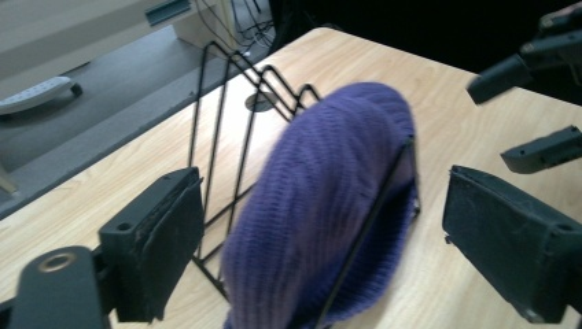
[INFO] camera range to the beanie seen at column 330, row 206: 14.7 cm.
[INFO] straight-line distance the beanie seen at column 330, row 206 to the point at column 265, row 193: 3.5 cm.
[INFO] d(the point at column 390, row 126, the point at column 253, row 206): 8.7 cm.
